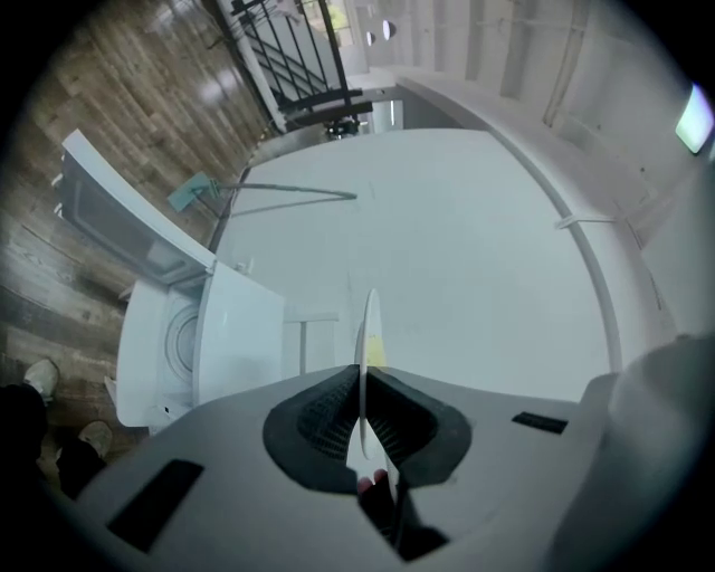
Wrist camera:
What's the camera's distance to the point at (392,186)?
about 29.3 in
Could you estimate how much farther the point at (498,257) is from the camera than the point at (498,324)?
about 3.1 in
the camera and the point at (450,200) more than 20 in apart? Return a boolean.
true
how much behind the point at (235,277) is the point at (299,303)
about 10.3 in
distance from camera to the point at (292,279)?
about 24.9 in
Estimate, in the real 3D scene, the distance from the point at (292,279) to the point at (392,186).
about 25.1 in
